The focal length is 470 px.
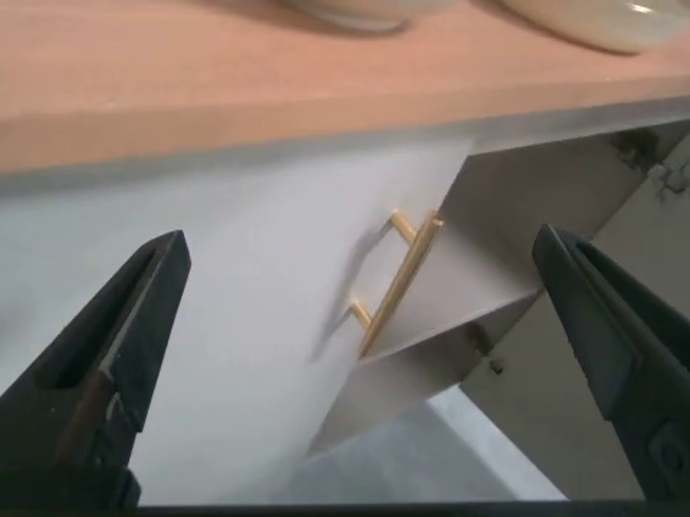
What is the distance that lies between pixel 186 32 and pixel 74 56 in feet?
0.132

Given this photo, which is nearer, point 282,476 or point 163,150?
point 163,150

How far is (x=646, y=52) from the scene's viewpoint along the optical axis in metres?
0.323

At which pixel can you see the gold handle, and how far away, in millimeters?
[396,280], 309 millimeters

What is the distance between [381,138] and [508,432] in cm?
78.7

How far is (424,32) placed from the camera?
22.6cm

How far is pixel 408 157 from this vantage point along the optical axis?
0.244m

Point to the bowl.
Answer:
[360, 12]

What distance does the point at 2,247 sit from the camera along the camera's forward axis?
0.149 meters

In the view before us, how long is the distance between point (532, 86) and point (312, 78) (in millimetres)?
121

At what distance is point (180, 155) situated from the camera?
16.1cm

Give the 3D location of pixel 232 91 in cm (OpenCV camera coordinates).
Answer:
(-3.5, -5.1, 14.3)

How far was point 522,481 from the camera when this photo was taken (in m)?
0.965

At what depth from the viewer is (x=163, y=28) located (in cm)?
14.8

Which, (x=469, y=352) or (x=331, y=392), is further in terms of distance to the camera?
(x=469, y=352)

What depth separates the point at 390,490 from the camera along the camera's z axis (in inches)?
34.10

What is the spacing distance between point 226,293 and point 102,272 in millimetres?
73

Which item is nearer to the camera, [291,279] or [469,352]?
[291,279]

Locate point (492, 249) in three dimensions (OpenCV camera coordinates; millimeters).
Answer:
(231, -15, 748)
